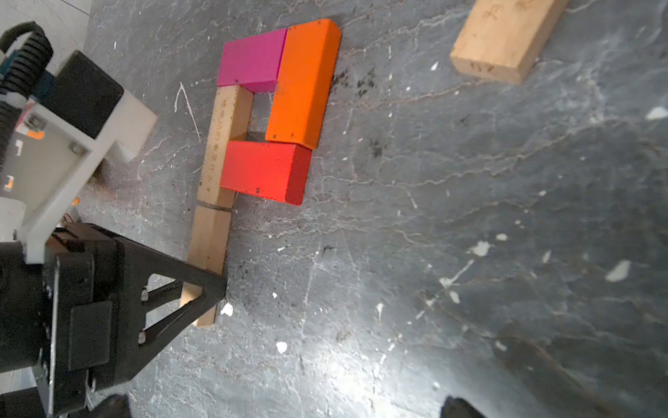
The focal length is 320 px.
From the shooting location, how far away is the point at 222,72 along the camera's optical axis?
22.1 centimetres

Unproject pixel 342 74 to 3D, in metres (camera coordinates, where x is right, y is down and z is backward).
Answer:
(0.003, -0.068, -0.181)

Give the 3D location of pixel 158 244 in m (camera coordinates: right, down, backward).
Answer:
(-0.162, 0.031, -0.273)

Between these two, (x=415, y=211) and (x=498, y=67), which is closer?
(x=498, y=67)

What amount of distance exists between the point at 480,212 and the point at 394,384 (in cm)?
7.8

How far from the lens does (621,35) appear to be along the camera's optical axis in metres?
0.121

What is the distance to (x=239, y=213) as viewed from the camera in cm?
21.5

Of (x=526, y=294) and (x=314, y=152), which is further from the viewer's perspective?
(x=314, y=152)

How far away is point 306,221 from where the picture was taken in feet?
0.596

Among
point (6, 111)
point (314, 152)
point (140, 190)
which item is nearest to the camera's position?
point (6, 111)

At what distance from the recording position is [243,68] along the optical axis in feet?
0.684

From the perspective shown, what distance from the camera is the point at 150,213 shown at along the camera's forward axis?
0.286 metres

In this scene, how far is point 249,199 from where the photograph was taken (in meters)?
0.211

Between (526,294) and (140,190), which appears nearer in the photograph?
(526,294)

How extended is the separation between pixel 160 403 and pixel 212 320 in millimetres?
101

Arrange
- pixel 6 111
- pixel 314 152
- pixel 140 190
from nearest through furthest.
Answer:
pixel 6 111 → pixel 314 152 → pixel 140 190

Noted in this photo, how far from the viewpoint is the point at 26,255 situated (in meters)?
0.130

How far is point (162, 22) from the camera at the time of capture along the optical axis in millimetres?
318

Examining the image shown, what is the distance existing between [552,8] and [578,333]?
0.100 meters

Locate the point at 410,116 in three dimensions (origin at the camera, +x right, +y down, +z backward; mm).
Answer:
(34, -39, -156)

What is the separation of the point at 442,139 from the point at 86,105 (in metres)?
0.161

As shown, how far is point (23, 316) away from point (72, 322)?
2.4 cm

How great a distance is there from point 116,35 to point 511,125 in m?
0.477
